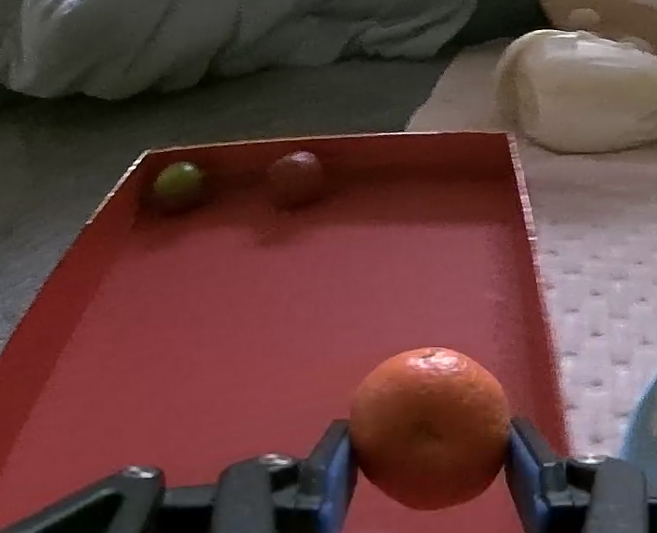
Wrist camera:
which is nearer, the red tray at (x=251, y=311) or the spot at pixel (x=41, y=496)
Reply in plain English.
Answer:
The spot at pixel (x=41, y=496) is closest.
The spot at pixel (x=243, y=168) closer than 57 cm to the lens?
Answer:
Yep.
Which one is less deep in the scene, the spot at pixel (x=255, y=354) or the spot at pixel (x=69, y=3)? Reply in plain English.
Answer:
It looks like the spot at pixel (x=255, y=354) is nearer.
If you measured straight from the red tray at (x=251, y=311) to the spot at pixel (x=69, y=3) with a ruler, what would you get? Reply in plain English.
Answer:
Somewhere around 30.2 cm.
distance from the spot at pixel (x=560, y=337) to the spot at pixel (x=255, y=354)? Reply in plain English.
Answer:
Best guess: 14.2 cm.
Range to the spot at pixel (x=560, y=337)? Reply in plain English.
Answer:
About 27.0 cm from the camera.
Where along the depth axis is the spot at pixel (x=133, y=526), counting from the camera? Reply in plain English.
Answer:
That's 8.1 cm.
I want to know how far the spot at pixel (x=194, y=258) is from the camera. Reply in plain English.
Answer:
It's 35.0 cm away.
